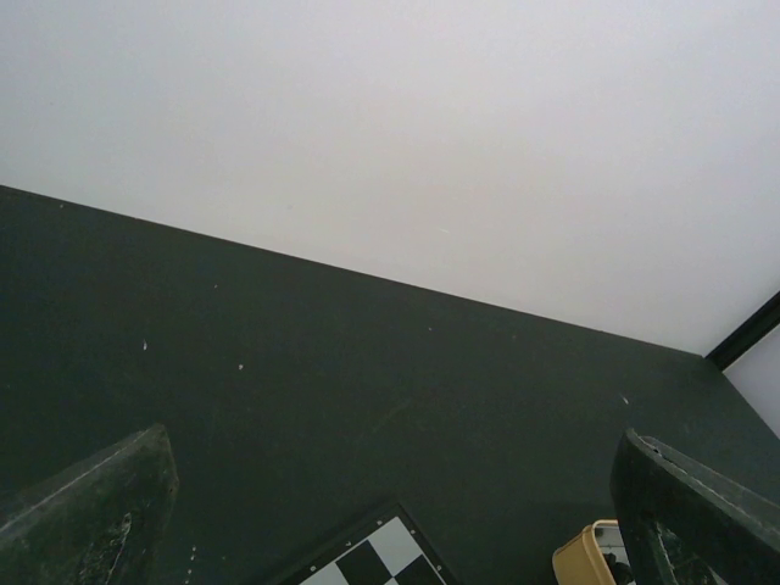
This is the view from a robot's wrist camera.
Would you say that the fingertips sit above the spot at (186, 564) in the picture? Yes.
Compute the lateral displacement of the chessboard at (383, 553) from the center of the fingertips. Left by 0.4 inches.
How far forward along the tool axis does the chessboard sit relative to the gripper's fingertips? About 6.4 inches.
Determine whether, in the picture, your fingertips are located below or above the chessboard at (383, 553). Above.
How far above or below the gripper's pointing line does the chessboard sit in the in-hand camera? Down by 9.9 inches.
